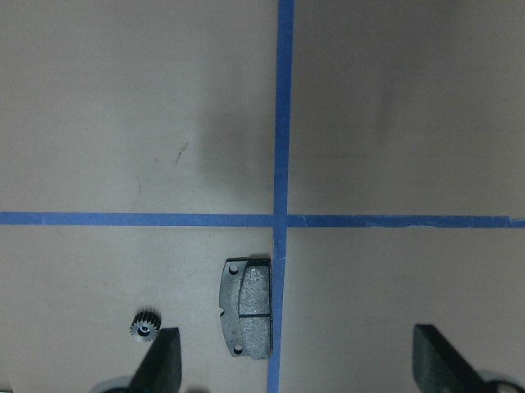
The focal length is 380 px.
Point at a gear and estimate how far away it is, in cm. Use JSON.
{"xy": [144, 327], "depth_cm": 30.4}
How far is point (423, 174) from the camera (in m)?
0.277
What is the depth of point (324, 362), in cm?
32.8
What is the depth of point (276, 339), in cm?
31.8
